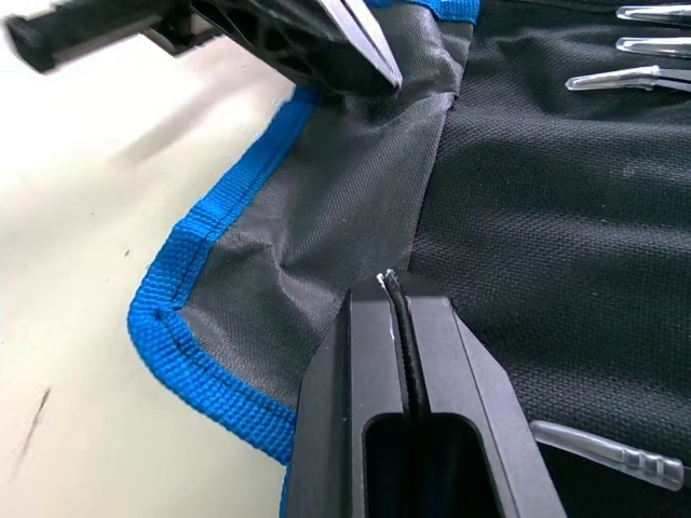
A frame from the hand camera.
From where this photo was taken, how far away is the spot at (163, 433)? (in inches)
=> 3.5 inches
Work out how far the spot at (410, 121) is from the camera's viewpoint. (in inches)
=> 5.1 inches
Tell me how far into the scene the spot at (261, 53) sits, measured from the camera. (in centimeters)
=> 13.7 centimeters
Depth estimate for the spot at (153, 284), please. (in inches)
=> 4.2 inches
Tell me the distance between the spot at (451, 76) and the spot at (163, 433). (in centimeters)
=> 13.2 centimeters
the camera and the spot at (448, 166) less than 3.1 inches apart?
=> no
